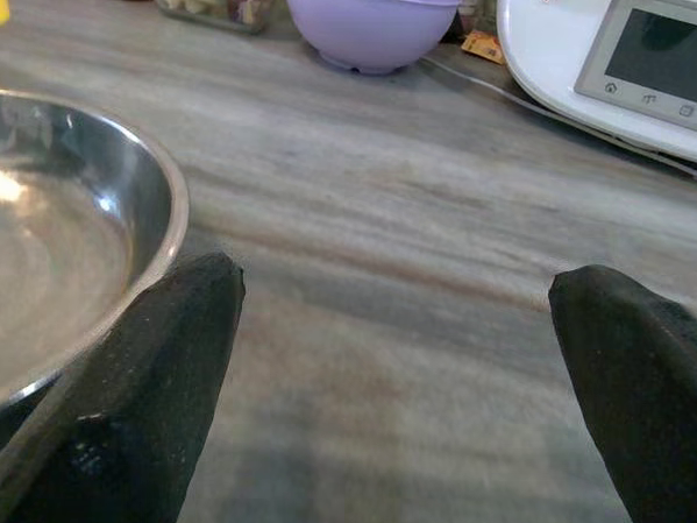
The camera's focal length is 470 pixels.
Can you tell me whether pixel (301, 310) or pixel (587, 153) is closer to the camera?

pixel (301, 310)

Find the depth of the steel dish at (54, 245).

6.3 inches

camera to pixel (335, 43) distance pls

13.9 inches

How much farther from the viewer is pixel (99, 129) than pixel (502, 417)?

1.2 inches

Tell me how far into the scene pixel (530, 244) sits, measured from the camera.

9.1 inches

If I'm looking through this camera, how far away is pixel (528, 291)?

7.9 inches

